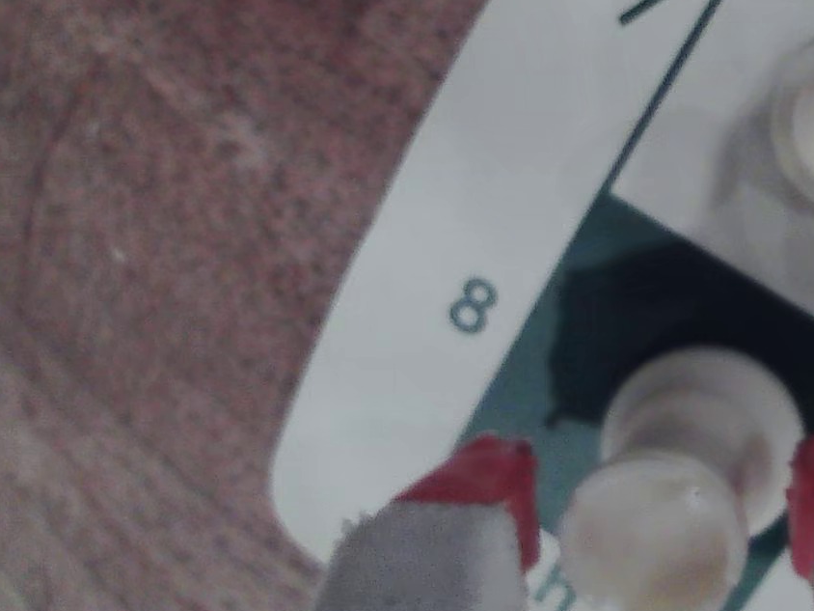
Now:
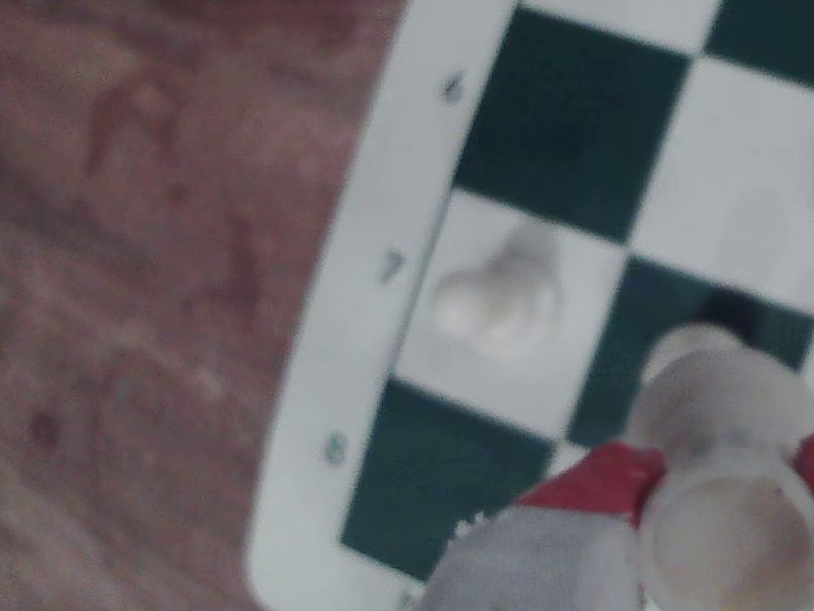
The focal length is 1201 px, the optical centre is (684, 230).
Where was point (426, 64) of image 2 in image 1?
out of view
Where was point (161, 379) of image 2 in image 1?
[160, 123]
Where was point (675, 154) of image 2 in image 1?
out of view
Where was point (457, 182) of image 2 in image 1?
out of view
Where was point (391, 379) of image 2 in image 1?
[601, 203]
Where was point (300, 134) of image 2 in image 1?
out of view
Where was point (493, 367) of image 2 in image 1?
[802, 216]
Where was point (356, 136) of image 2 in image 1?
out of view
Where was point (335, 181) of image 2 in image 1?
out of view
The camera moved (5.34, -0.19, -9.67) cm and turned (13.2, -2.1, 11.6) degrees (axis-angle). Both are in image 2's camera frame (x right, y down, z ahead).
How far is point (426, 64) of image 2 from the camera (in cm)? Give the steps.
Match in image 1: out of view, so can't triangulate
Estimated depth ≈ 22.1 cm
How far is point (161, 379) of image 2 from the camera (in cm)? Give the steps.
Match in image 1: (160, 123)
Lens distortion: too large to triangulate
Estimated depth ≈ 22.8 cm
